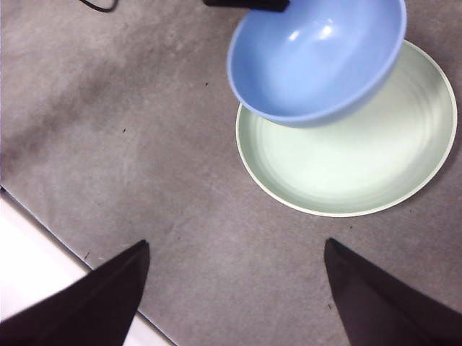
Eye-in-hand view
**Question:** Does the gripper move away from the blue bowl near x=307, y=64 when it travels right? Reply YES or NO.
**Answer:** NO

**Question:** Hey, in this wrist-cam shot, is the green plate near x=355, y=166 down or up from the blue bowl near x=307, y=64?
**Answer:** Down

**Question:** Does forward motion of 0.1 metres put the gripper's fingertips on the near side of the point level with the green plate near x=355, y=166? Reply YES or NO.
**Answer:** YES

